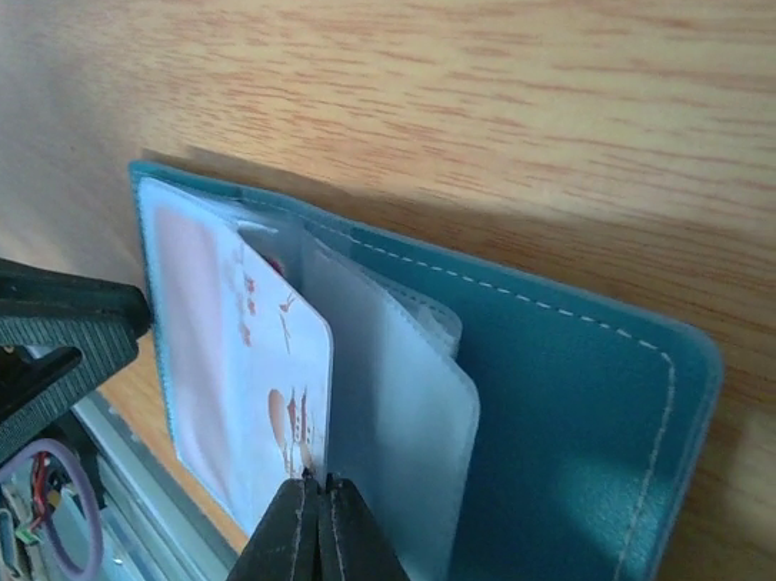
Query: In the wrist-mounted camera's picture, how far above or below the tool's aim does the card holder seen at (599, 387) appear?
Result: 3.1 centimeters up
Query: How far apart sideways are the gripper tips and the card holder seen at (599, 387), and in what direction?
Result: 3.7 centimeters to the right
